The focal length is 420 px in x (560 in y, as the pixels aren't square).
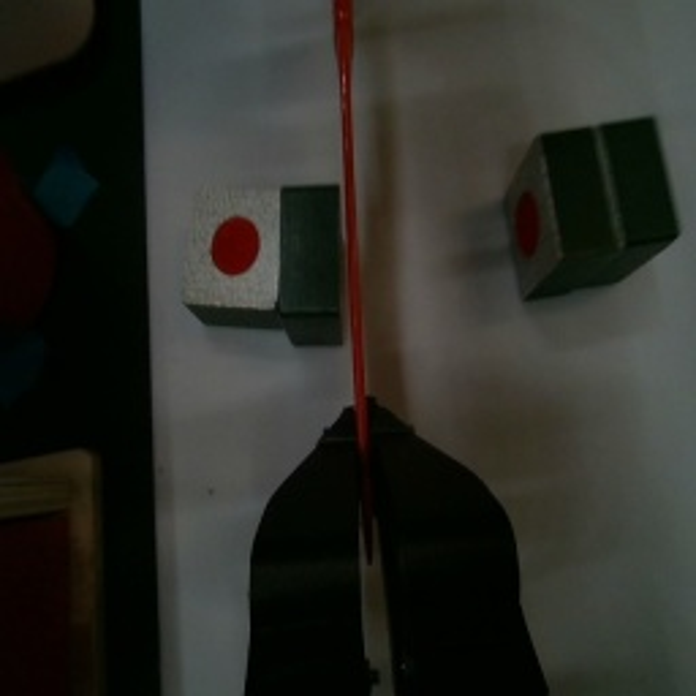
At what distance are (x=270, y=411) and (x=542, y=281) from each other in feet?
0.329

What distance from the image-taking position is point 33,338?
0.164 meters

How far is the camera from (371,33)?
0.179 metres

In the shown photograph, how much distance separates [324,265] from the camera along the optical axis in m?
0.133

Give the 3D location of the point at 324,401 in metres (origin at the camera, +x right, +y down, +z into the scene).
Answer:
(-0.009, 0.014, 0.151)

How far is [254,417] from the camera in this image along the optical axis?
0.494 ft

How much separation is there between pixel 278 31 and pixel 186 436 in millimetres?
132

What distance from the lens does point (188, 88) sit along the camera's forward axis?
177 mm

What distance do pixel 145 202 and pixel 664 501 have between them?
0.211m

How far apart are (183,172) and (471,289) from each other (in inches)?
4.74

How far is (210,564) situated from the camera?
0.469ft

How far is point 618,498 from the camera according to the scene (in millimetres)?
142

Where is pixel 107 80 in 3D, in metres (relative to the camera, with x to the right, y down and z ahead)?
(-0.107, -0.089, 0.183)

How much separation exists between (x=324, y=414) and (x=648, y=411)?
114 millimetres

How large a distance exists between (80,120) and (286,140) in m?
0.093

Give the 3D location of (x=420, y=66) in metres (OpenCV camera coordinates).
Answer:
(0.029, -0.089, 0.175)

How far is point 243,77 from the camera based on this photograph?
0.577ft

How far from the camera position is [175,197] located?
16.9 cm
